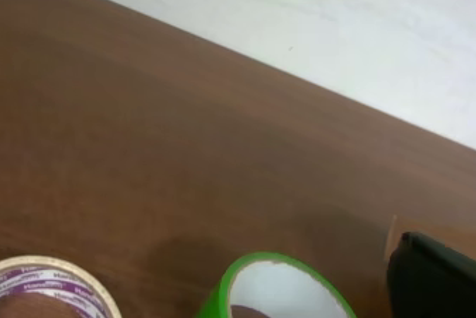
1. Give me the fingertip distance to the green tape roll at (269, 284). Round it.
0.22 m
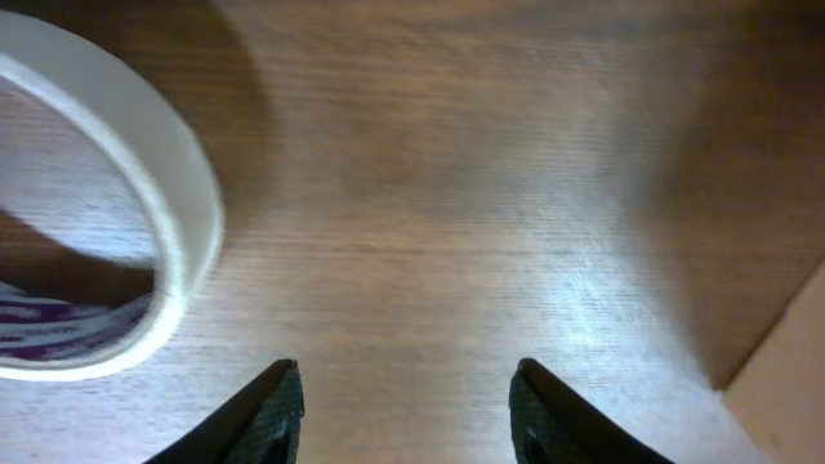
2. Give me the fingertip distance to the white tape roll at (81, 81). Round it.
0.10 m
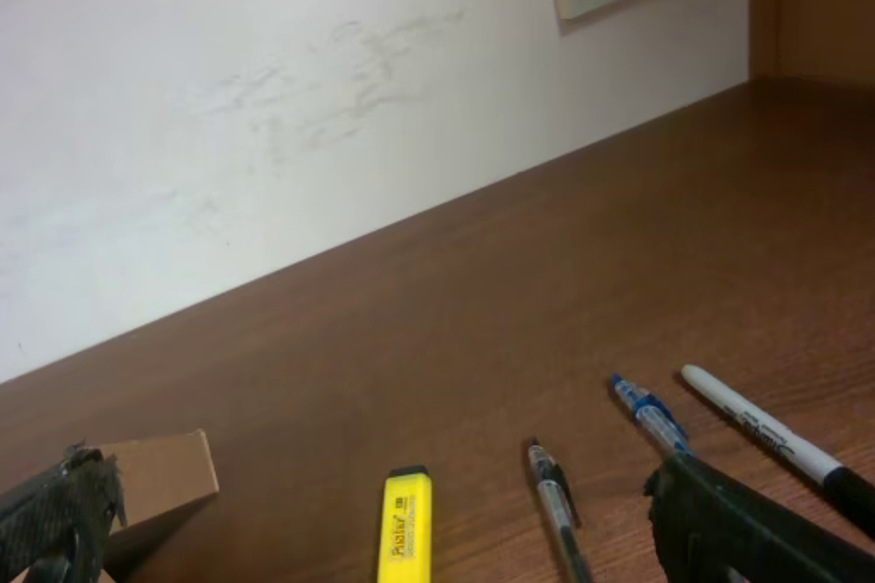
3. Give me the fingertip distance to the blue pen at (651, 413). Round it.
0.24 m
